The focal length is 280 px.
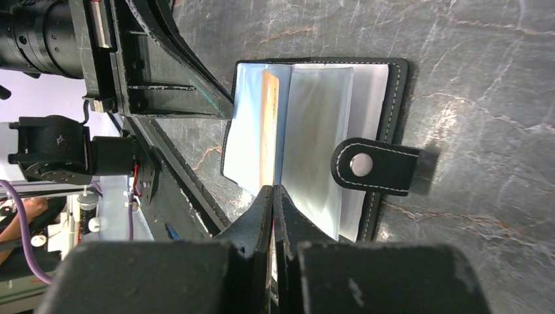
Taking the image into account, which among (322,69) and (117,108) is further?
(117,108)

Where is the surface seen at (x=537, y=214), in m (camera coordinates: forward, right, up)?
(0.101, 0.094, -0.020)

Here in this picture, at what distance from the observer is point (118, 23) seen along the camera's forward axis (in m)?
0.190

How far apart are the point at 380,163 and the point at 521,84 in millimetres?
58

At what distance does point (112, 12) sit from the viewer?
0.610 feet

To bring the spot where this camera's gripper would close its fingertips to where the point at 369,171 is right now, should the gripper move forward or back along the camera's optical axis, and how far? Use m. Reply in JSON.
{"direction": "back", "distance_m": 0.032}

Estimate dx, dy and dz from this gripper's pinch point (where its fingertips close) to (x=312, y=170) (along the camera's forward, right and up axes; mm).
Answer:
(26, 24, 9)

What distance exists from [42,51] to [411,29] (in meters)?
0.249

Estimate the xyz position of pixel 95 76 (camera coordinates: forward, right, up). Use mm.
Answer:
(199, -128, 58)

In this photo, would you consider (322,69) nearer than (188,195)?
Yes

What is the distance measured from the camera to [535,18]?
10.2cm

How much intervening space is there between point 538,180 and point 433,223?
0.135 feet

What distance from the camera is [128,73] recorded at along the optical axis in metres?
0.209

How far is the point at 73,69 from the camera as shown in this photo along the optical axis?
21.5cm

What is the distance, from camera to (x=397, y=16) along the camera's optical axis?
0.140 m

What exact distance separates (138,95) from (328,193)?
165 mm

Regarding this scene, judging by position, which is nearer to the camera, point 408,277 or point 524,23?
point 408,277

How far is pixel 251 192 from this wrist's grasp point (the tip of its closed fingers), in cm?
7.0

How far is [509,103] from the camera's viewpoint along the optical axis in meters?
0.107

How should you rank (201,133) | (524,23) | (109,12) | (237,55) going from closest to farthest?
(524,23) < (109,12) < (237,55) < (201,133)

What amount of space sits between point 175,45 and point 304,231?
0.640ft

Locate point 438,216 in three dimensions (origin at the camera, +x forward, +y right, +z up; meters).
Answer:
(0.126, 0.073, -0.026)

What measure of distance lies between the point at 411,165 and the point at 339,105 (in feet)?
0.173

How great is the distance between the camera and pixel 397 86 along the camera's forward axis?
13.8 cm

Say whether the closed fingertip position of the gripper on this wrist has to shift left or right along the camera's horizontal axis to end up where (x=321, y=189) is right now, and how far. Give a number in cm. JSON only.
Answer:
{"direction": "right", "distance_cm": 2.8}

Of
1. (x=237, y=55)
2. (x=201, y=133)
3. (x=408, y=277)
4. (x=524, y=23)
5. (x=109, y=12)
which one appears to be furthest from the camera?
(x=201, y=133)

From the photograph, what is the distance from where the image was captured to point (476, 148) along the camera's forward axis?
0.378ft
